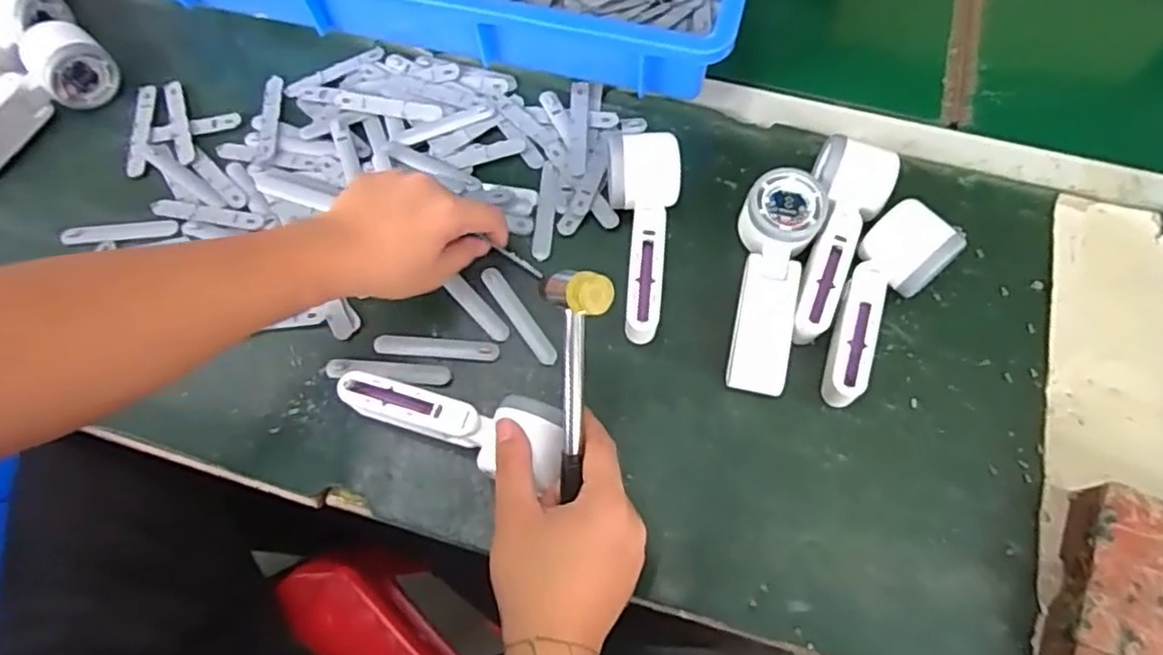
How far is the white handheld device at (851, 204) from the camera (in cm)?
53.3
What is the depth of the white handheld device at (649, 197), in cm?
54.5
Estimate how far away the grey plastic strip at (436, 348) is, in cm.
53.5
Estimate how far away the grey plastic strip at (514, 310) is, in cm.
54.7
